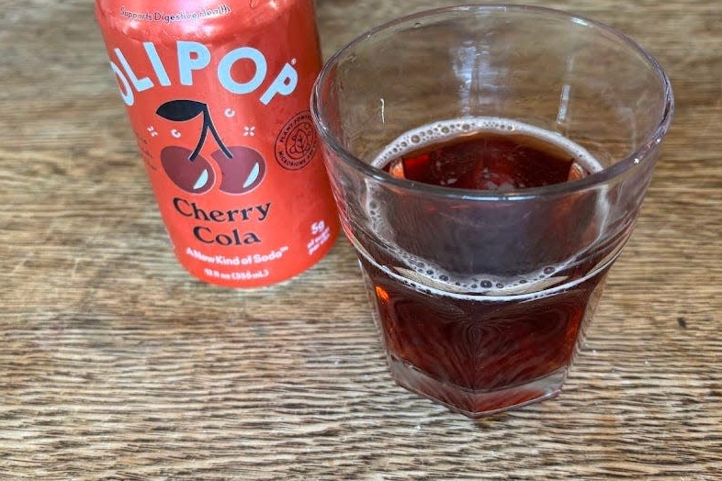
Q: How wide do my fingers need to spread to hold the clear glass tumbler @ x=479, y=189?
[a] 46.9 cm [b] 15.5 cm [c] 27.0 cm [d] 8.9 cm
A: d
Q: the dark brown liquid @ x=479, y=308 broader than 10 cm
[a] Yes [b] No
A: b
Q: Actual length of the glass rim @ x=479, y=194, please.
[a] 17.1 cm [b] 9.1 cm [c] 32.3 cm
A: b
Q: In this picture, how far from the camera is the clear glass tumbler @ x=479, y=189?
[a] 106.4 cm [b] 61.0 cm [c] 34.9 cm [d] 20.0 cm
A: c
